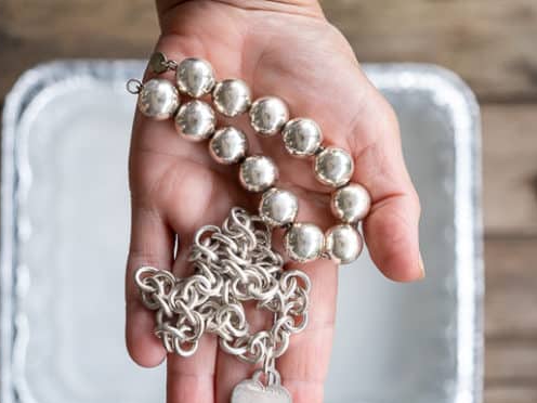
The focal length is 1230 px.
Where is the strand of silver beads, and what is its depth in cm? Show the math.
Location: (260, 166)
Edge pixels: (152, 60), (362, 239)
Size in the image = sqrt((362 - 152)^2 + (239 - 60)^2) = 276 px
Physical size: about 10.7 cm
Depth = focal length * physical size / size in the image = 1230 * 10.7 / 276 = 47.7 cm
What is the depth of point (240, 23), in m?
0.499
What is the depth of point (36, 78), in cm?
58.1
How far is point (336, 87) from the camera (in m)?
0.473
